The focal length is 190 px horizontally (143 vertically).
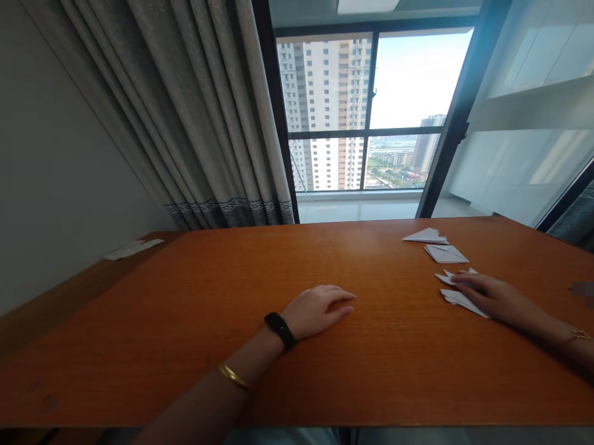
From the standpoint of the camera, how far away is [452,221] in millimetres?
758

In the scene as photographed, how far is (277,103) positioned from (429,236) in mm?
1012

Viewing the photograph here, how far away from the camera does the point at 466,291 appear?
337 millimetres

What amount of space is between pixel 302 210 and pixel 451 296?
2.809 meters

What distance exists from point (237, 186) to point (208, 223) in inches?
14.56

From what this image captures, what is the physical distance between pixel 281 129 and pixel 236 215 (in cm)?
68.9

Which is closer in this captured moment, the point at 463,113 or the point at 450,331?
the point at 450,331

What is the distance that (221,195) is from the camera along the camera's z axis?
1112 mm

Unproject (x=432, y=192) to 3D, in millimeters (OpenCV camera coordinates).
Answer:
(909, -266, 1177)

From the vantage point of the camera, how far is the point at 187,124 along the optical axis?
2.794ft

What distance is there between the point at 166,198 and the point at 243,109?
2.572ft

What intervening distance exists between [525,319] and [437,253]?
0.218 m

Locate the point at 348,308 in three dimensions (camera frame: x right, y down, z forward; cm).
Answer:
(9.1, 20.0, 33.1)

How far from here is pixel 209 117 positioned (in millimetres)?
881

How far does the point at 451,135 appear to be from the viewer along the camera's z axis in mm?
933

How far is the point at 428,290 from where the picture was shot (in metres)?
0.371

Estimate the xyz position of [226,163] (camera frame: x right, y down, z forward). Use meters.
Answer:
(-0.360, -0.406, 1.034)

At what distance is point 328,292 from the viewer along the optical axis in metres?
0.332

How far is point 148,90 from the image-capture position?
2.583ft
